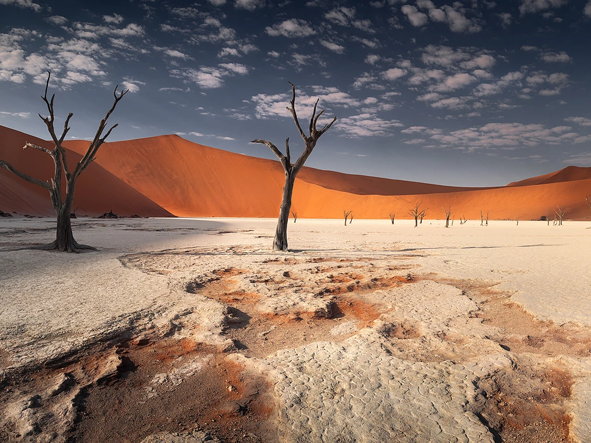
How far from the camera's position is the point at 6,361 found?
2447mm

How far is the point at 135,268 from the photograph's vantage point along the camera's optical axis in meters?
6.06

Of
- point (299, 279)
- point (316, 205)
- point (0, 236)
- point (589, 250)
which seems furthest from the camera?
point (316, 205)

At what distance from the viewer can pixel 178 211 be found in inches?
2354

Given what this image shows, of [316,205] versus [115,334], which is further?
[316,205]

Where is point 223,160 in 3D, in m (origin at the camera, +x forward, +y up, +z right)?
(78.01, 13.78, -16.43)

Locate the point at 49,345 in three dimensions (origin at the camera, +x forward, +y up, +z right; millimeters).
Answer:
(2747, -985, -1956)

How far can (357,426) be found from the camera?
71.1 inches

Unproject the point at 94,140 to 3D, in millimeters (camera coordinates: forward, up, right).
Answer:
(9027, 2112, -5249)

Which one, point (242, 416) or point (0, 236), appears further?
point (0, 236)

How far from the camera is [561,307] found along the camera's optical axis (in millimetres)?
3858

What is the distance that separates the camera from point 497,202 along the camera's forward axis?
63.7 meters

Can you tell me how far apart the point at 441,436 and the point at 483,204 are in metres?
72.3

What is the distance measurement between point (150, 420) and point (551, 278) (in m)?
6.11

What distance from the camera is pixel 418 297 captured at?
4.30 metres

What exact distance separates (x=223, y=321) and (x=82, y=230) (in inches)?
625

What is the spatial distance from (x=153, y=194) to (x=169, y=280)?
62999mm

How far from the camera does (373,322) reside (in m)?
3.37

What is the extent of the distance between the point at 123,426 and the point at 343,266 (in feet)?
16.6

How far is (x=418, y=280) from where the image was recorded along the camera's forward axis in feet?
17.6

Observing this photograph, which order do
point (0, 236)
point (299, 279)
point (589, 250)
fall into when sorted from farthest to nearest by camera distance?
1. point (0, 236)
2. point (589, 250)
3. point (299, 279)

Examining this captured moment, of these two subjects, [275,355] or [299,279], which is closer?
[275,355]

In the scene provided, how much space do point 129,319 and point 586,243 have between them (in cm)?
1468
